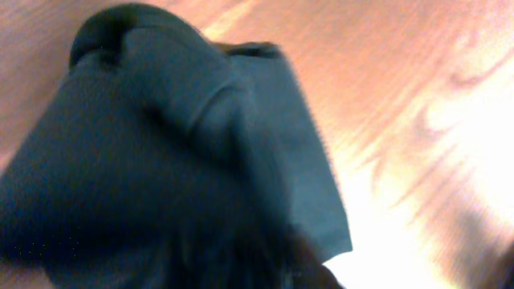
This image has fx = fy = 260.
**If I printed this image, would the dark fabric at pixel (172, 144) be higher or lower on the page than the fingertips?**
In the image, the dark fabric at pixel (172, 144) appears higher than the fingertips.

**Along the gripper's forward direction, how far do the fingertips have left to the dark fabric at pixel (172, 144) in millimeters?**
I'd say 95 mm.

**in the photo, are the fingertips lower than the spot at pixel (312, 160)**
Yes.

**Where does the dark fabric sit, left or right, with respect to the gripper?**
Left.

